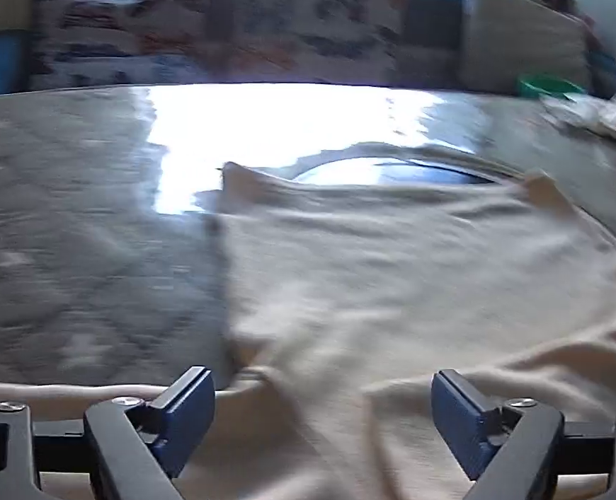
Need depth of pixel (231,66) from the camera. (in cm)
175.2 cm
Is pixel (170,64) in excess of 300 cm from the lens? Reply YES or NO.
NO
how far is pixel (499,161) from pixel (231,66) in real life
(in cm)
146.3 cm
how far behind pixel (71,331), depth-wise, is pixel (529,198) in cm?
16.2 cm
